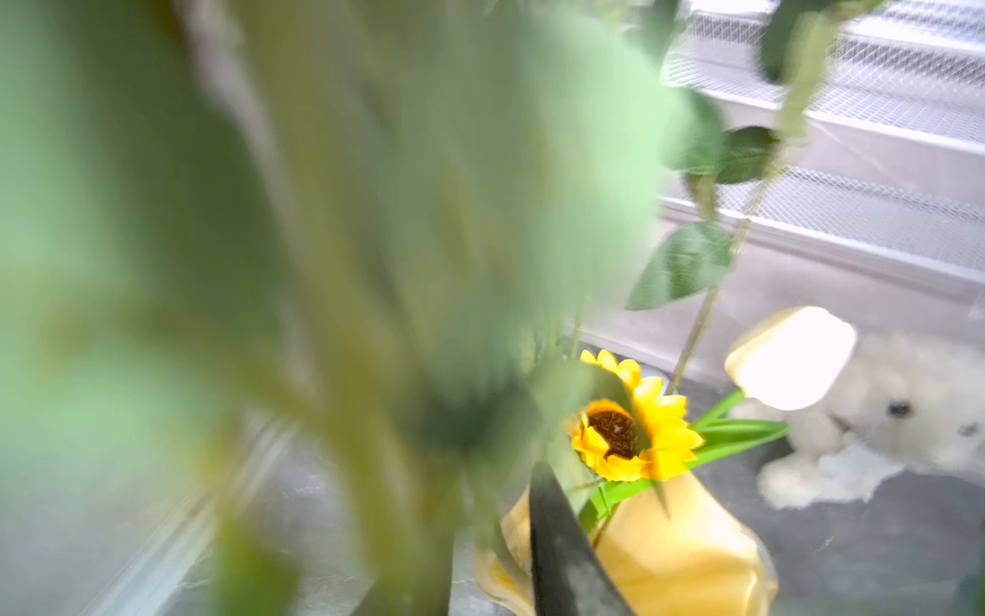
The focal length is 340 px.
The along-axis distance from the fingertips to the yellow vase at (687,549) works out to 0.05 m.
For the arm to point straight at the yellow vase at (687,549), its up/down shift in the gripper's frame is 0.12 m down.
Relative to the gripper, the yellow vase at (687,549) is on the right.
